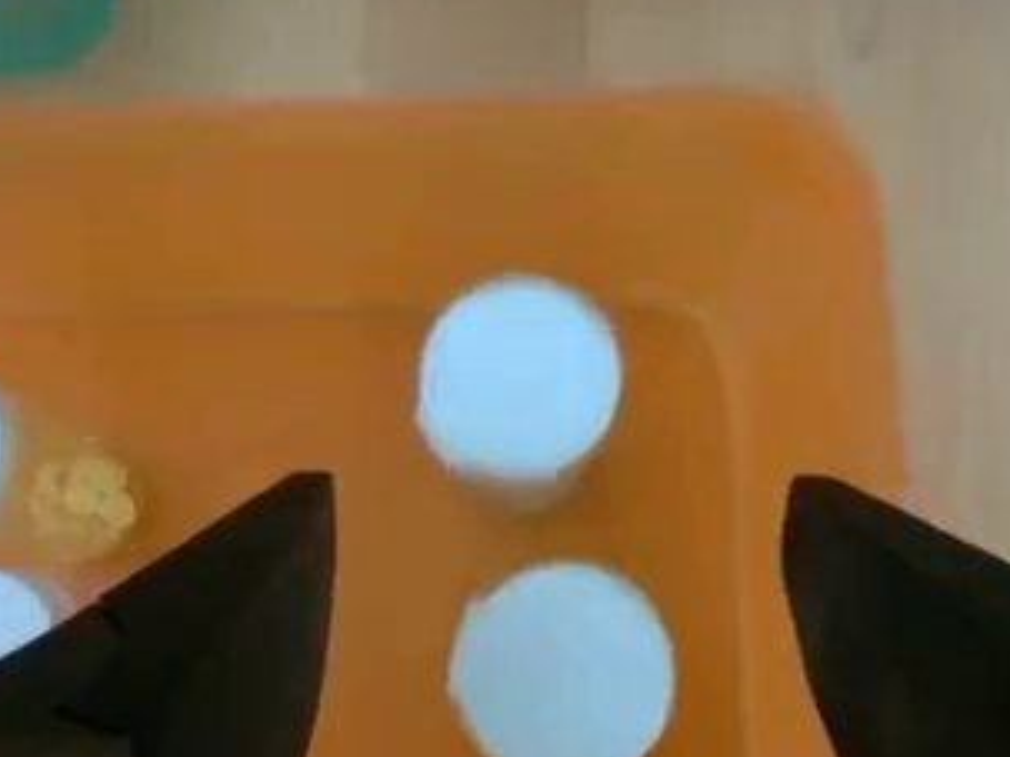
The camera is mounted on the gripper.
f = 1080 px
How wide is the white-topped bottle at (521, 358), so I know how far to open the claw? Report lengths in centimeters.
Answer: 2.6
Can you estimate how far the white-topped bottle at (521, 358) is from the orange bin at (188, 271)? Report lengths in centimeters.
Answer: 8.7
